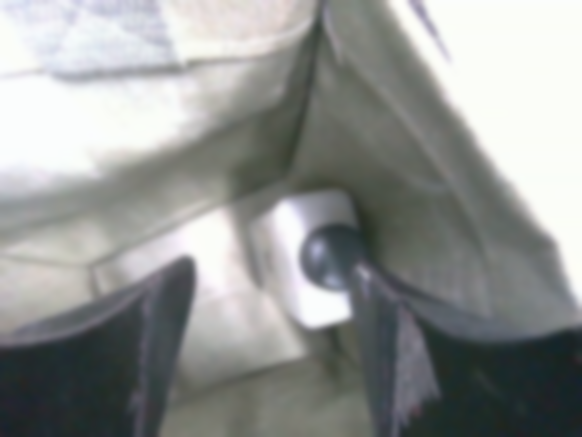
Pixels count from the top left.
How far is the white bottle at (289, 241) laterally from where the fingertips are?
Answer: Right 0.008 metres.
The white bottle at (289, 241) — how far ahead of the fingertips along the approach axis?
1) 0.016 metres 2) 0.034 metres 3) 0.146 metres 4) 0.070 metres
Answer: 2
